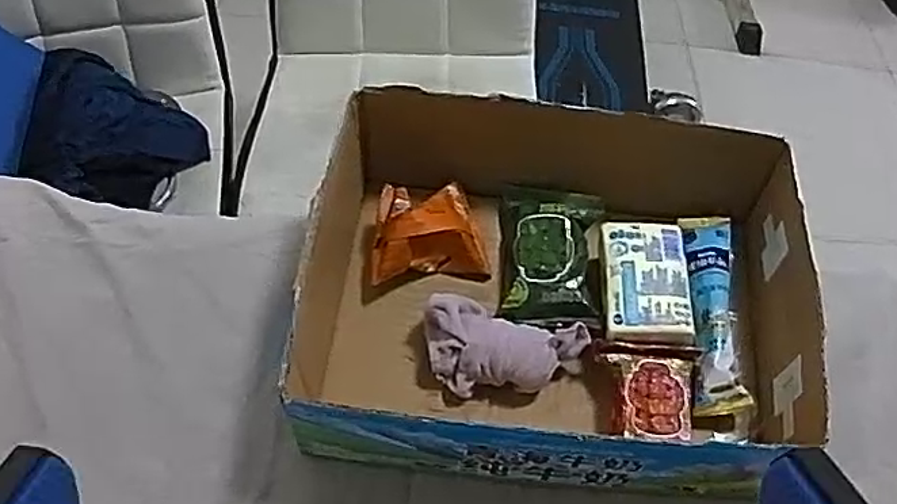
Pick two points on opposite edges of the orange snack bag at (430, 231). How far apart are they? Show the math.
True size ≈ 7.1 cm
Endpoints: (373, 237), (475, 228)
Apparent size = √((475 − 373)² + (237 − 228)²) = 102 px
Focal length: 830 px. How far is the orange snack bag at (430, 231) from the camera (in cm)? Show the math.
Distance = focal length × true size ÷ apparent size = 830 × 7.1 ÷ 102 = 57.8 cm
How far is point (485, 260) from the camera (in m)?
0.58
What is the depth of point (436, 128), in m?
0.59
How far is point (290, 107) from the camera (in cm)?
108.3
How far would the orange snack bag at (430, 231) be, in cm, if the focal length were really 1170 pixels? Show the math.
Distance = focal length × true size ÷ apparent size = 1170 × 7.1 ÷ 102 = 81.4 cm
